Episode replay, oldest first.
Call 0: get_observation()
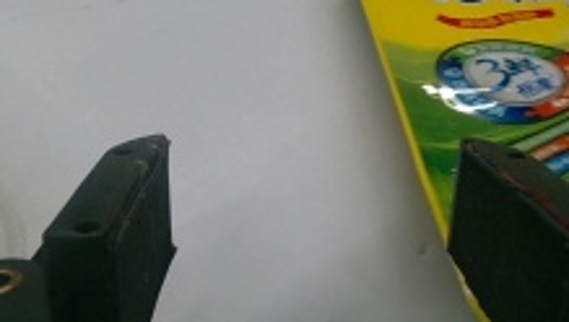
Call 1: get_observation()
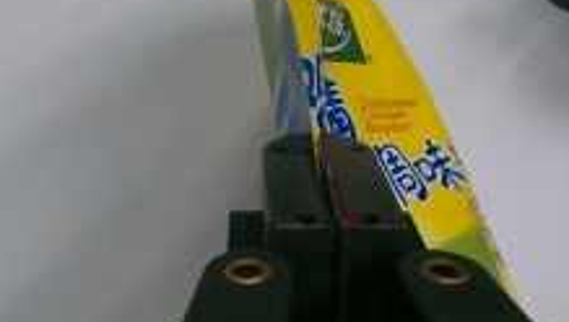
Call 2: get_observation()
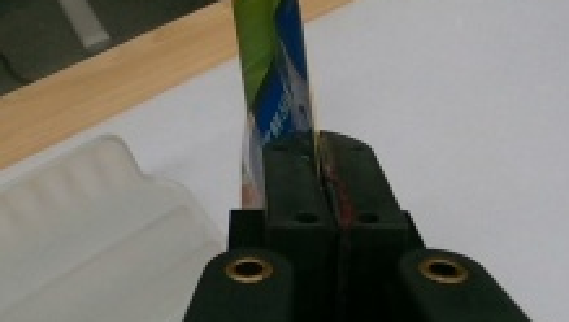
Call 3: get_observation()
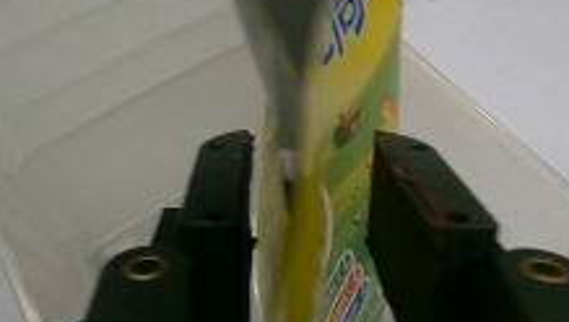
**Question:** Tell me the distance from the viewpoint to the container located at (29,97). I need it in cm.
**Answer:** 23.8 cm

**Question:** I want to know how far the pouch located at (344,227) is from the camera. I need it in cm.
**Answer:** 13.4 cm

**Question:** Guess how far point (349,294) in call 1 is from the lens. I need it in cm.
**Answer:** 8.2 cm

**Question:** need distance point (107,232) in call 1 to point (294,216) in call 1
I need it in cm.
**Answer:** 11.6 cm

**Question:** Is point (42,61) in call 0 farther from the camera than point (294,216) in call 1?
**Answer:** yes

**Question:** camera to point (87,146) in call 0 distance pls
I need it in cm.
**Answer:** 17.2 cm

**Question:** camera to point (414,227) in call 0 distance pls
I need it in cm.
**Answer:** 15.0 cm

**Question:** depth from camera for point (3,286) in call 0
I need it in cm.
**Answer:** 6.4 cm

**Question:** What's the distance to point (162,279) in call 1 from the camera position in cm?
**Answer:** 18.0 cm

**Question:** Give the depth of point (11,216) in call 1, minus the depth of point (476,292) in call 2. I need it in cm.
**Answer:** 10.7 cm

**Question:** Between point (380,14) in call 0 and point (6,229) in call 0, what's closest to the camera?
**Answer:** point (6,229) in call 0

